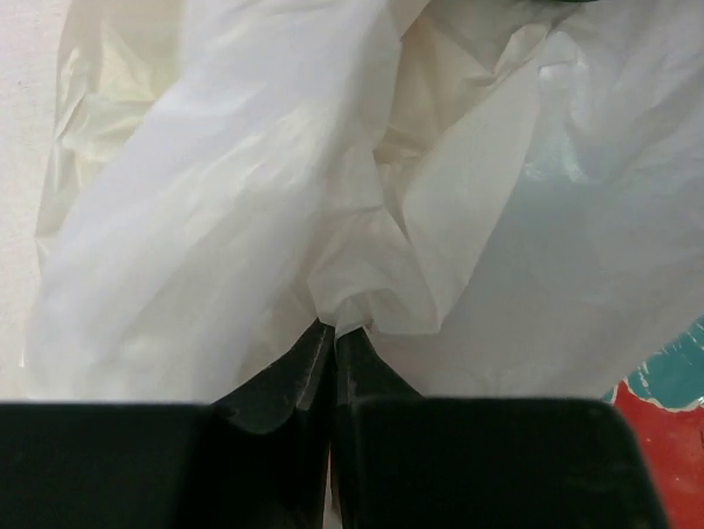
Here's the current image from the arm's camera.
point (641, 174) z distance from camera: 20.4 cm
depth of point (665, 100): 20.3 cm
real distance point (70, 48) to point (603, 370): 27.1 cm
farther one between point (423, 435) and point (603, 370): point (603, 370)
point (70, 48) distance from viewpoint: 19.1 cm
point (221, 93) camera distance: 17.4 cm
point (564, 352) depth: 20.0 cm
